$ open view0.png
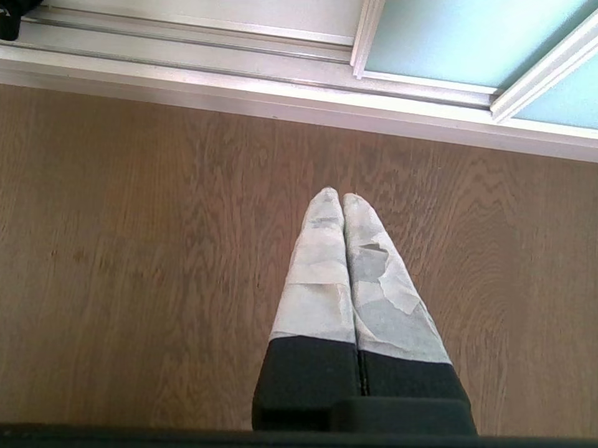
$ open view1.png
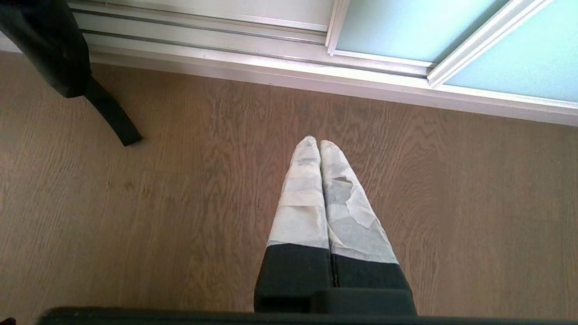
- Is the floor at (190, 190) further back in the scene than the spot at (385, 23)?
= yes
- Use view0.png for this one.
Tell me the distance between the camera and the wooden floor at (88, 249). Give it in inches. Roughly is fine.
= 24
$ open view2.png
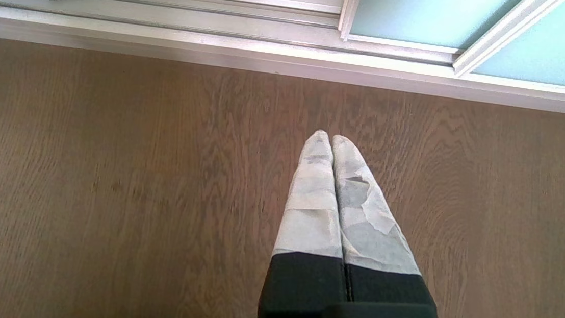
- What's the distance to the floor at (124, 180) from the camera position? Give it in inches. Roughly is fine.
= 24
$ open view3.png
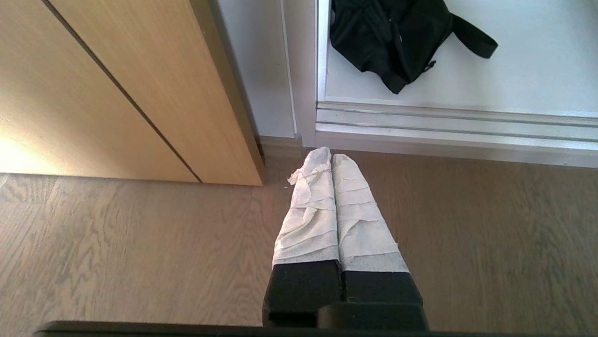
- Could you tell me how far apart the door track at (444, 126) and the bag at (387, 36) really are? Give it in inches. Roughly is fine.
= 10
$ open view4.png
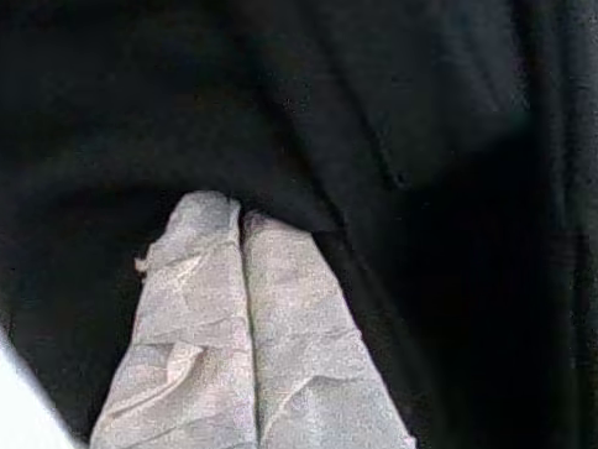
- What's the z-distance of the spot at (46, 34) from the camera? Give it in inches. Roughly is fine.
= 5
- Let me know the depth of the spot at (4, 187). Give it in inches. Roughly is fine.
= 5
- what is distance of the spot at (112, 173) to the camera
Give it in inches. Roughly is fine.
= 5
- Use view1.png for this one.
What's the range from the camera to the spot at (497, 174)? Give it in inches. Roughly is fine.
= 25
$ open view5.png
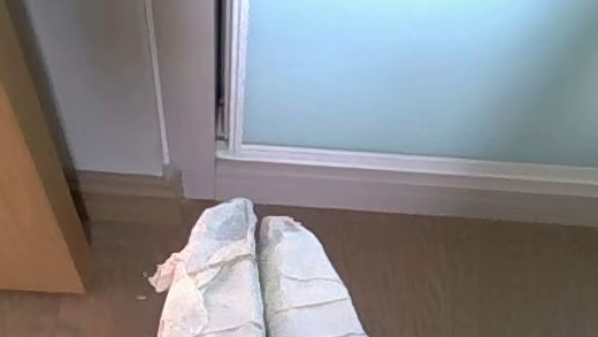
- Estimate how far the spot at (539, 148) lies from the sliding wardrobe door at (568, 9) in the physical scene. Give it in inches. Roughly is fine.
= 7
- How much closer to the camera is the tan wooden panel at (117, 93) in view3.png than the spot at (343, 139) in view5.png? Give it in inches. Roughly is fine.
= 12
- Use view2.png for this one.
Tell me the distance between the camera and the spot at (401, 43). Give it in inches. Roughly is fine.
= 22
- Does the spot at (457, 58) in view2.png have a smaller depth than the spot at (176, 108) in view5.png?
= yes
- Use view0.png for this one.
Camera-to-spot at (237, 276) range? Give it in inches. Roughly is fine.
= 24
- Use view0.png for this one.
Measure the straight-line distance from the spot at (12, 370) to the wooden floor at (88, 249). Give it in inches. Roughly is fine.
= 8
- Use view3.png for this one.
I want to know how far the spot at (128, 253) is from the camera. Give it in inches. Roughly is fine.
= 27
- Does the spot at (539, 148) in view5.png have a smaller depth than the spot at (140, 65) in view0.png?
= no
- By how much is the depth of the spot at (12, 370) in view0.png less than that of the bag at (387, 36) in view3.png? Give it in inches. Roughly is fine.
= 5
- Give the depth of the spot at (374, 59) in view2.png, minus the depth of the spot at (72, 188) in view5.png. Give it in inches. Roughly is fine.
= -6
